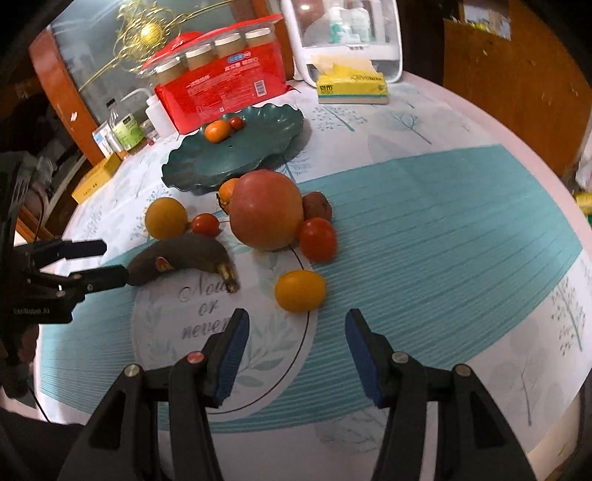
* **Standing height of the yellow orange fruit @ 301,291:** 2.8 centimeters
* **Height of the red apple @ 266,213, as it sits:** 6.2 centimeters
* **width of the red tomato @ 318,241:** 3.0 centimeters
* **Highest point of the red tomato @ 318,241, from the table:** 3.2 centimeters
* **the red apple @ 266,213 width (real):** 6.0 centimeters
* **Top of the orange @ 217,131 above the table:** 3.7 centimeters
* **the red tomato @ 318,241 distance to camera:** 17.4 centimeters
